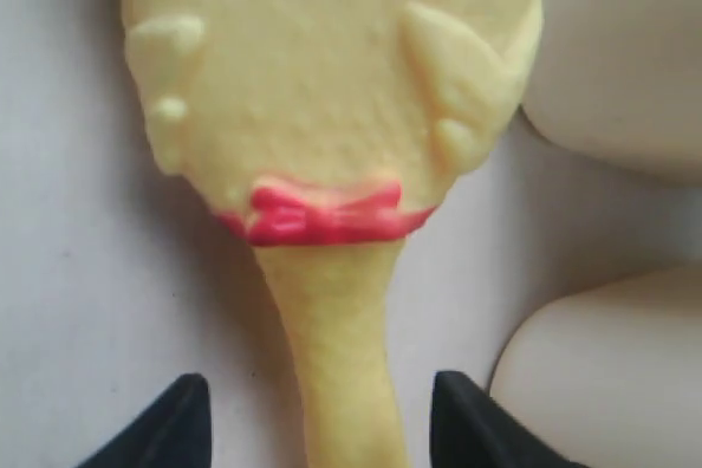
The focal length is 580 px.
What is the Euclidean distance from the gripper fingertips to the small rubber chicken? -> 2.3 inches.
